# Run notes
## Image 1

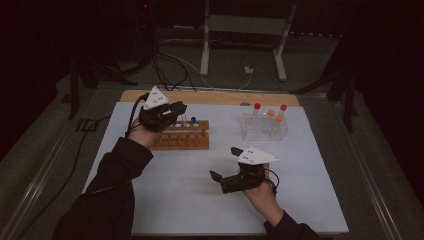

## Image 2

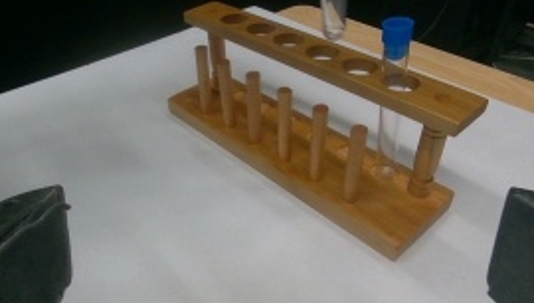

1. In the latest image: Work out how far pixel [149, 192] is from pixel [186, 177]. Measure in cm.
3.2 centimeters
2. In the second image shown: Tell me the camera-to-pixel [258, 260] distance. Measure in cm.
26.7 centimeters
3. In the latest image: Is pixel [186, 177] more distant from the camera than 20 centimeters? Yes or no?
yes
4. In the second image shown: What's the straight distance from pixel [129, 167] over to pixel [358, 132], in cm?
18.6 centimeters
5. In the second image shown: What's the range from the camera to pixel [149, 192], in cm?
31.5 centimeters
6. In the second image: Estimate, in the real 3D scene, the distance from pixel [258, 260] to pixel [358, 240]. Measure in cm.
6.7 centimeters
